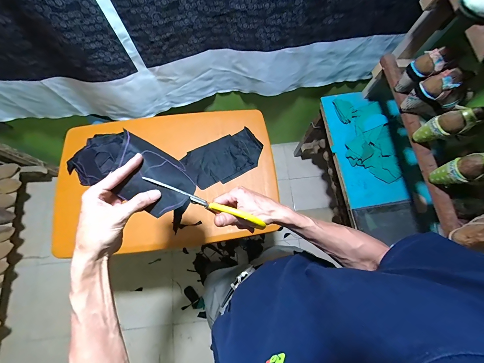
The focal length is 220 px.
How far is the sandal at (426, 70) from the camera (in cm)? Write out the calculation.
Endpoints: (394, 87), (453, 50)
Real span: about 20.2 cm
Span in the image = sqrt((453 - 394)^2 + (87 - 50)^2) = 70 px
Depth = focal length * real span / span in the image = 220 * 20.2 / 70 = 63.5 cm
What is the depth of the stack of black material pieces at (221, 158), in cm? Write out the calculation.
Endpoints: (189, 175), (261, 143)
Real span: about 28.5 cm
Span in the image = sqrt((261 - 189)^2 + (175 - 143)^2) = 79 px
Depth = focal length * real span / span in the image = 220 * 28.5 / 79 = 79.4 cm
